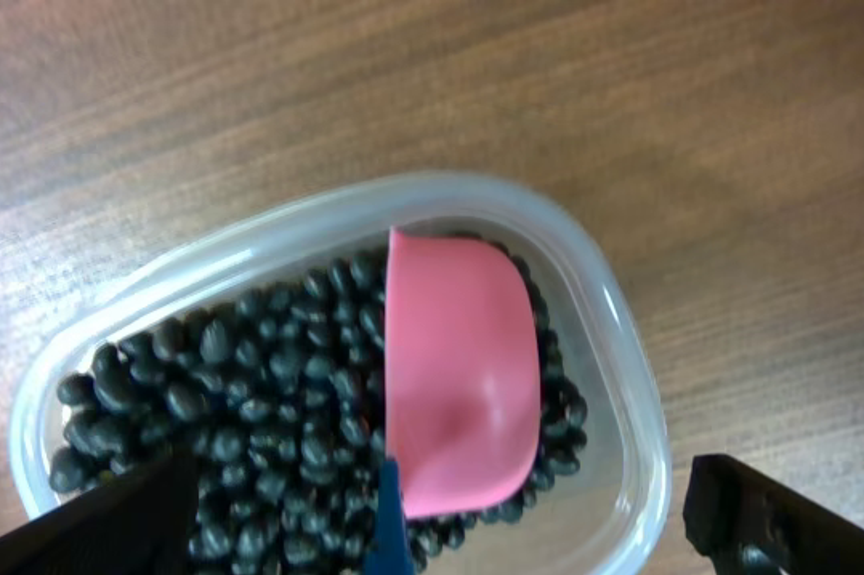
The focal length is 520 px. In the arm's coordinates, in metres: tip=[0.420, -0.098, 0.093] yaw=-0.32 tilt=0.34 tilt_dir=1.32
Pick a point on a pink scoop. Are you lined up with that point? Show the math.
Pink scoop: at (460, 349)
Spot straight below the gripper: (452, 426)
Error right in the picture: about 0.002 m
Error up in the picture: about 0.017 m
Picture right, in the arm's axes = (cos(yaw), sin(yaw)) = (cos(-0.32), sin(-0.32)) = (0.949, -0.315)
Picture up, in the arm's axes = (-sin(yaw), cos(yaw)) = (0.315, 0.949)
Move = error right * picture right + error up * picture up = 0.002 * (0.949, -0.315) + 0.017 * (0.315, 0.949) = (0.007, 0.016) m
Goal = tip + move = (0.420, -0.098) + (0.007, 0.016) = (0.427, -0.082) m
Length of the move = sqrt(0.007^2 + 0.016^2) = 0.017 m
Lined up (within 0.02 m)? 0.017 < 0.02, so yes
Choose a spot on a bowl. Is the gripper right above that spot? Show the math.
Bowl: at (589, 534)
Spot straight below the gripper: (452, 426)
Error right in the picture: about 0.051 m
Error up in the picture: about -0.072 m
Picture right, in the arm's axes = (cos(yaw), sin(yaw)) = (cos(-0.32), sin(-0.32)) = (0.949, -0.315)
Picture up, in the arm's axes = (-sin(yaw), cos(yaw)) = (0.315, 0.949)
Move = error right * picture right + error up * picture up = 0.051 * (0.949, -0.315) + (-0.072) * (0.315, 0.949) = (0.026, -0.084) m
Goal = tip + move = (0.420, -0.098) + (0.026, -0.084) = (0.446, -0.182) m
Length of the move = sqrt(0.026^2 + (-0.084)^2) = 0.088 m
Lined up (within 0.02 m)? 0.088 >= 0.02, so no
